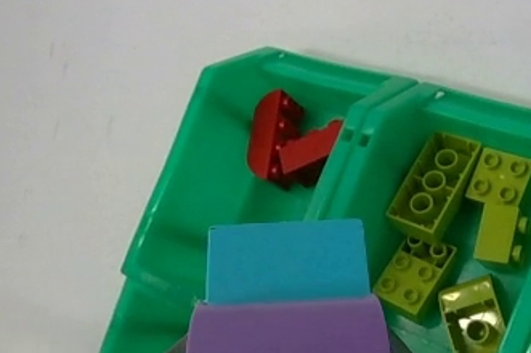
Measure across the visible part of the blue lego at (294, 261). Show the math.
Actual size ~ 3.2 cm
Opposite edges: (207, 265), (366, 259)
Size in the image = sqrt((366 - 207)**2 + (265 - 259)**2) = 159 px
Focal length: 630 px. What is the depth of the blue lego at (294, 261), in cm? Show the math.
Distance from the camera = focal length * actual size / size in the image = 630 * 3.2 / 159 = 12.7 cm
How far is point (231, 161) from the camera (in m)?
0.432
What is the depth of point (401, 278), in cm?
37.3
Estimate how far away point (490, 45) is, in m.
0.397
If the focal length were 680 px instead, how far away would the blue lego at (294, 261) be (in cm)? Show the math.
Distance from the camera = focal length * actual size / size in the image = 680 * 3.2 / 159 = 13.7 cm
